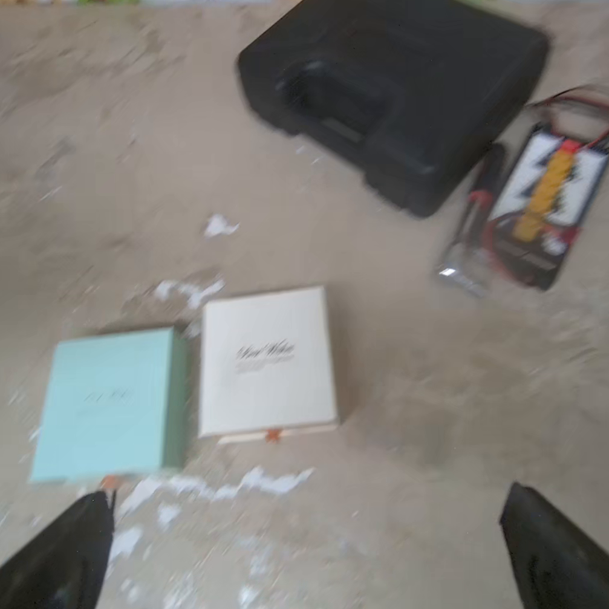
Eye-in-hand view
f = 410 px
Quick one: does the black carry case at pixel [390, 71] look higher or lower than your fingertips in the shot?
In the shot, the black carry case at pixel [390, 71] appears higher than the fingertips.
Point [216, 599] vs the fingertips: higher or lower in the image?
Point [216, 599] is lower in the image.
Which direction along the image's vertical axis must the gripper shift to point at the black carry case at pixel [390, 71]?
Up, in the image.
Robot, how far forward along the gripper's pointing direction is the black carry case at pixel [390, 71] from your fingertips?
Around 0.328 m to go.
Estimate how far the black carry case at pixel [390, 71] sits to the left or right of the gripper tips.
It comes to 0.070 m to the right.
